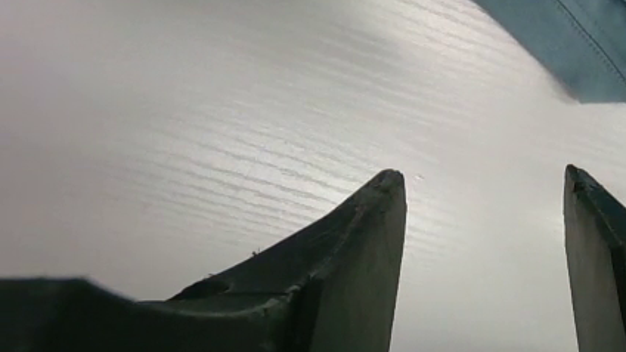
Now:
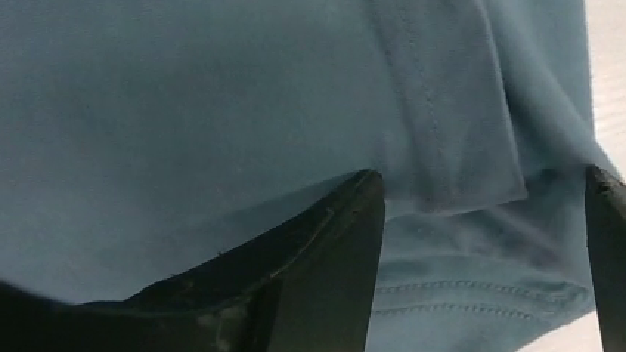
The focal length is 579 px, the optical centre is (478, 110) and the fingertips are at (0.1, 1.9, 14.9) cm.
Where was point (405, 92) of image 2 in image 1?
out of view
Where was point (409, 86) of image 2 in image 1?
out of view
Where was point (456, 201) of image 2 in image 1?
out of view
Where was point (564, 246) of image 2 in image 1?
out of view
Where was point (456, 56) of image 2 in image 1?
out of view
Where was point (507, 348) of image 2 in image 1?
[597, 93]
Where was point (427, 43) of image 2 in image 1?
out of view
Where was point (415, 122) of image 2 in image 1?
out of view
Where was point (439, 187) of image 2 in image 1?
out of view
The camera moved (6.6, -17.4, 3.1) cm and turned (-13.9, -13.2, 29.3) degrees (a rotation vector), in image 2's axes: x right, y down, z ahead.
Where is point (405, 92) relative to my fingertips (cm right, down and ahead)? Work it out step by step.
Match in image 1: out of view, so can't triangulate
Depth by eye ≈ 14.0 cm
Right of the camera = (x − centre x) × depth ÷ focal length = (405 − 478) × 14.0 ÷ 579 = -1.8 cm
Down from the camera = (y − centre y) × depth ÷ focal length = (92 − 110) × 14.0 ÷ 579 = -0.4 cm
From the fingertips = (right, down, depth) − fingertips = (-1.8, -0.4, 14.0) − (0.1, 1.9, 14.9) = (-1.9, -2.3, -0.9) cm
If I closed now, would that point be between the fingertips? no
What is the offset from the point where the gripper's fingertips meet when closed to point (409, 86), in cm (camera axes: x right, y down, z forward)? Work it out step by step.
Match in image 1: out of view, so can't triangulate
Depth by eye ≈ 14.0 cm
Right of the camera = (x − centre x) × depth ÷ focal length = (409 − 478) × 14.0 ÷ 579 = -1.7 cm
Down from the camera = (y − centre y) × depth ÷ focal length = (86 − 110) × 14.0 ÷ 579 = -0.6 cm
From the fingertips = (right, down, depth) − fingertips = (-1.7, -0.6, 14.0) − (0.1, 1.9, 14.9) = (-1.8, -2.5, -0.9) cm
If I closed now, would that point be between the fingertips? no
